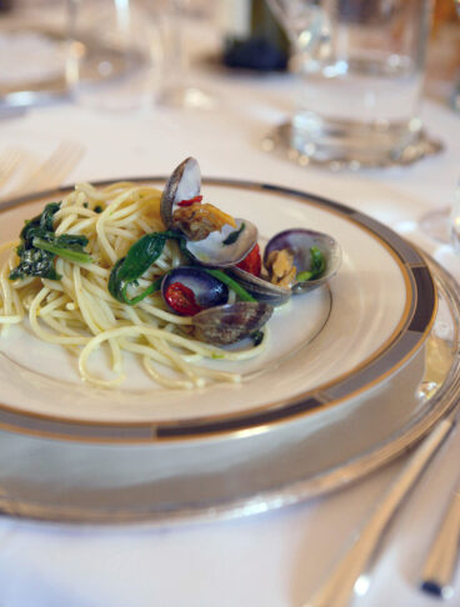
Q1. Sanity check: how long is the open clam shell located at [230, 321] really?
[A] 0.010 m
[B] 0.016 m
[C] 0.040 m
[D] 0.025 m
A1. [C]

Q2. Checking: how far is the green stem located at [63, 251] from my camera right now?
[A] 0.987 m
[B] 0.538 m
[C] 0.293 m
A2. [B]

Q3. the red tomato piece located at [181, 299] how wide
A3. 0.014 m

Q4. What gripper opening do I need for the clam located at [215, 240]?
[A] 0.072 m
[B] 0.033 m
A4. [B]

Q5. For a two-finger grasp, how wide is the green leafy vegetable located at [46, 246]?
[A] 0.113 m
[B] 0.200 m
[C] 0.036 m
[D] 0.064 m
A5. [C]

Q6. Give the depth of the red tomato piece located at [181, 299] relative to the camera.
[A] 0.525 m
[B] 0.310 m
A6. [A]

